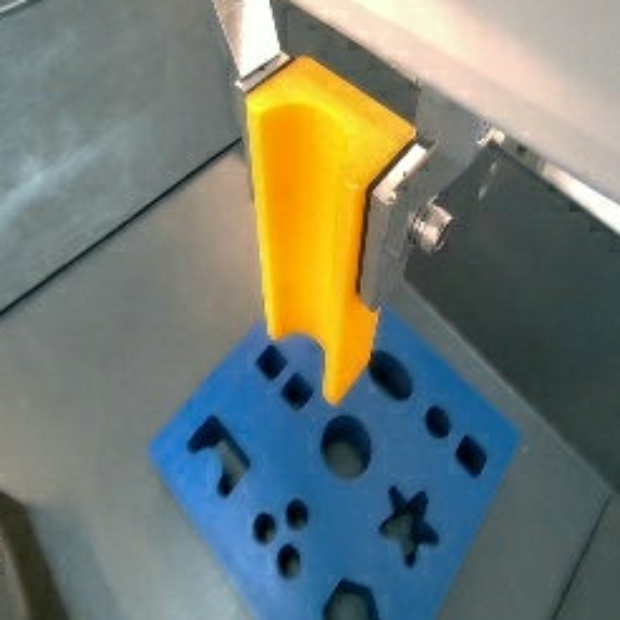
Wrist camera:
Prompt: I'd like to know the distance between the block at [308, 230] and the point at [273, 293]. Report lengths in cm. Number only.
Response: 3.0

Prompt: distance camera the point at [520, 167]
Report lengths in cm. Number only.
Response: 32.1

